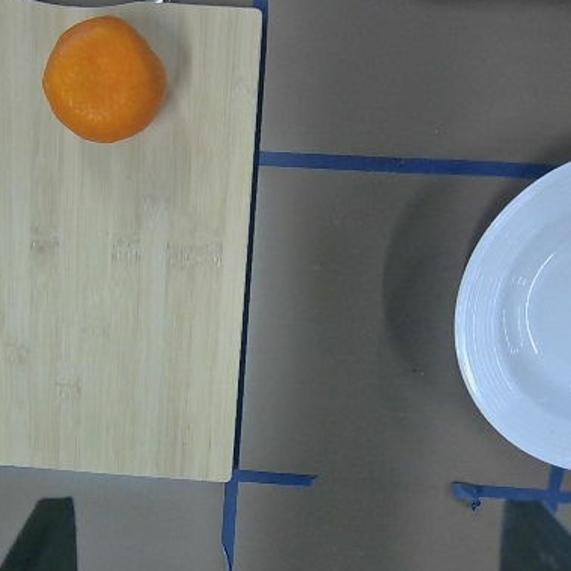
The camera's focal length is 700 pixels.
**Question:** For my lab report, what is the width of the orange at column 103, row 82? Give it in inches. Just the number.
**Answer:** 2.7

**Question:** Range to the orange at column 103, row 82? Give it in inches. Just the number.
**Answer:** 15.6

